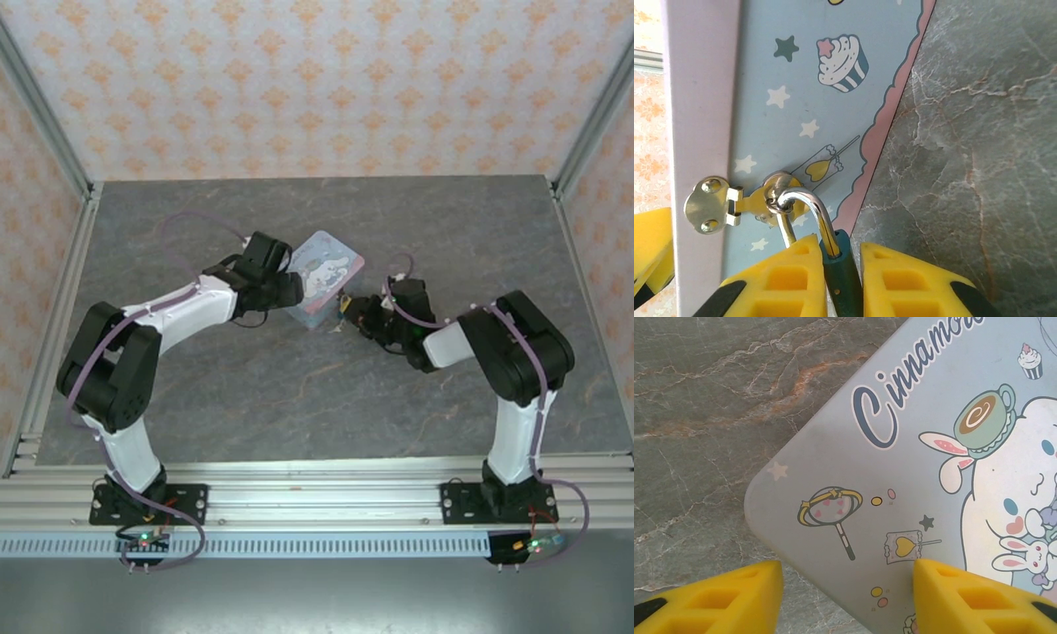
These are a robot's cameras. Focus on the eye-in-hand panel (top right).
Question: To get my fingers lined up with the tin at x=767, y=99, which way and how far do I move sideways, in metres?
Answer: Looks like 0.026 m to the left.

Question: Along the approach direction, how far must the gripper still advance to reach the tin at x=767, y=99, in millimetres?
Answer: Something like 13 mm.

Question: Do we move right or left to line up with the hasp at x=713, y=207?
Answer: From what I can see, left.

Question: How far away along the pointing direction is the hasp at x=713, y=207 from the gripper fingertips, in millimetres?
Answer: 5 mm more.

